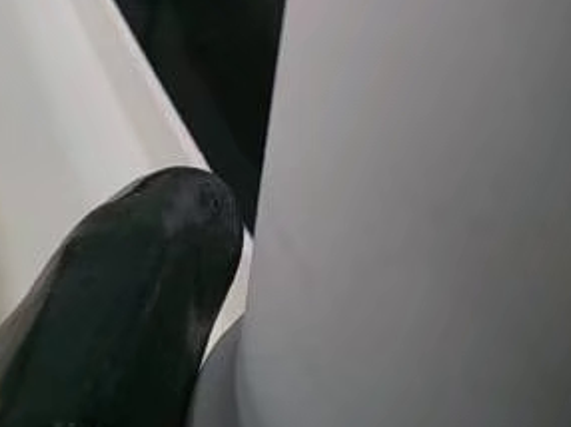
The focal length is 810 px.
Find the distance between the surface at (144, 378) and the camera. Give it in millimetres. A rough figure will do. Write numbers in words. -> Sixty-three millimetres.
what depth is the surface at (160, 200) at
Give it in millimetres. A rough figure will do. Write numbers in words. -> Seventy-seven millimetres.
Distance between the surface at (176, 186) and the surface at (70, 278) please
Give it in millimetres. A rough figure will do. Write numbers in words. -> Seventeen millimetres.
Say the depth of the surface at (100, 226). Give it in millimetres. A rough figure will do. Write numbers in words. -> Seventy-three millimetres.
